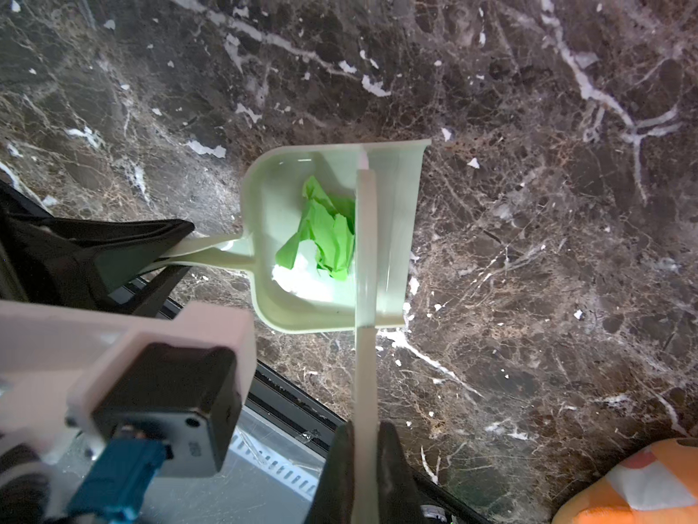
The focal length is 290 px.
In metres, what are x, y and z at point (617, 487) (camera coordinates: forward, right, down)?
(0.250, 0.245, 0.193)

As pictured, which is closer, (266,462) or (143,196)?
(143,196)

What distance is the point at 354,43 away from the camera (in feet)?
0.654

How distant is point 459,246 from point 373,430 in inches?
7.14

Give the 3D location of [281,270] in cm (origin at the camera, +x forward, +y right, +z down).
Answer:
(22.6, -5.1, 0.7)

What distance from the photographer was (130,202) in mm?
263

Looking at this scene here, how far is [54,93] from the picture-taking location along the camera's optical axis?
0.793 ft

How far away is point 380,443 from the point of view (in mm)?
77

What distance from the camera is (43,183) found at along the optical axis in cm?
26.9

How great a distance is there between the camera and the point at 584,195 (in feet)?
0.679

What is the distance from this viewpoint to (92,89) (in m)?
0.236

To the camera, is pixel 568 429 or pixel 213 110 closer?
pixel 213 110

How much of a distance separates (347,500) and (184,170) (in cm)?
25.5

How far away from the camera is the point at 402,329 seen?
26.6cm

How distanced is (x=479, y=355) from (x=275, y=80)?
0.267 metres

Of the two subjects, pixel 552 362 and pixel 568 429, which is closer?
pixel 552 362

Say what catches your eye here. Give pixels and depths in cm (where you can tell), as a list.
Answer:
- orange fish toy [671,484]: 21.2 cm
- white scrap [306,276]: 22.8 cm
- brush [364,253]
- crumpled bright green paper scrap [328,236]: 19.7 cm

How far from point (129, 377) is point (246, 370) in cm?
3.5
